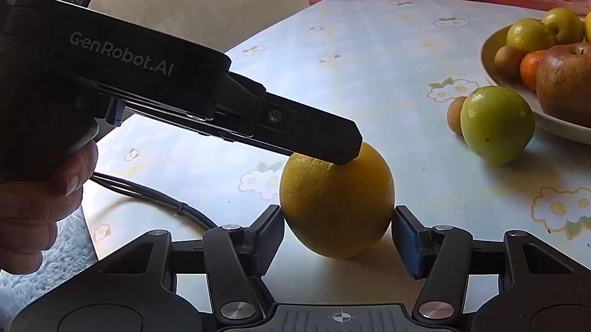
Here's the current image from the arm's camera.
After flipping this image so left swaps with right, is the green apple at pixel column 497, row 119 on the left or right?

left

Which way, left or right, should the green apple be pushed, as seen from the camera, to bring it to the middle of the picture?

left

